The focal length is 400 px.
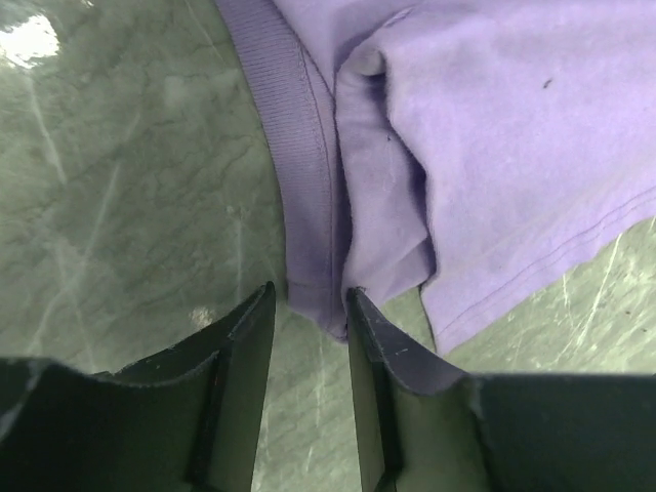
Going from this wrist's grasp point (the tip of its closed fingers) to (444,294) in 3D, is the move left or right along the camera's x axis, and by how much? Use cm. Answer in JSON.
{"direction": "right", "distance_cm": 6.2}

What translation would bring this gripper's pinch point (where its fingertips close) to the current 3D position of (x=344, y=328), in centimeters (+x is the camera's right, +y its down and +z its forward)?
(1.4, 1.6, 1.8)

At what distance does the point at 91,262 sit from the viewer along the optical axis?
12.3 cm

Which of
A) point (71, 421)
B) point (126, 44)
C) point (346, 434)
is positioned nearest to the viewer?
point (71, 421)

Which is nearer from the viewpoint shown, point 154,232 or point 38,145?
point 38,145

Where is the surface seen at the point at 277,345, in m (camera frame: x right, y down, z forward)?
(-0.020, 0.040, 0.167)

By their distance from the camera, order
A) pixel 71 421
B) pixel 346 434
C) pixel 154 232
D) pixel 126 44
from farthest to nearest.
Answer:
pixel 346 434, pixel 154 232, pixel 126 44, pixel 71 421

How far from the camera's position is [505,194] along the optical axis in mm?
151

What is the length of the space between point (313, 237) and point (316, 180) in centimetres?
2.2

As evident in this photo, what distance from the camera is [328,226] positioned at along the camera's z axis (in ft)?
0.47

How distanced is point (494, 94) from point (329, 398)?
148 millimetres

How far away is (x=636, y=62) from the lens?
0.15 metres

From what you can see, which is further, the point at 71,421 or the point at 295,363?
the point at 295,363

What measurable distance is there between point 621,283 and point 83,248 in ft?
1.01

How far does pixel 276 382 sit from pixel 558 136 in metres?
0.15

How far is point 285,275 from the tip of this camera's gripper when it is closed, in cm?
1.3

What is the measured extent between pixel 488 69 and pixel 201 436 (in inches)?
4.91

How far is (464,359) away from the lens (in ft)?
0.74

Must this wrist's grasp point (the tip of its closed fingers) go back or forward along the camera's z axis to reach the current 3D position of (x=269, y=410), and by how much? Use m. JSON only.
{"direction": "forward", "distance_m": 0.031}

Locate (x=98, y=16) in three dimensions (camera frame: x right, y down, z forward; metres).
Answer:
(-0.057, -0.058, 0.099)

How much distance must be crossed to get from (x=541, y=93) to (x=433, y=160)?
0.161 ft

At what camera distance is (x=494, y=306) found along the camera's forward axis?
0.699 ft

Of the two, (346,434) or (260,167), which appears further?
(346,434)

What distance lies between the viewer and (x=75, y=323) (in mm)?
129

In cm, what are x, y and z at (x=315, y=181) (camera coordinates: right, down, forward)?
(-0.4, -2.2, 13.5)

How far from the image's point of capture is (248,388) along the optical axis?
0.342 ft

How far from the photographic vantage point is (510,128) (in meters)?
0.14
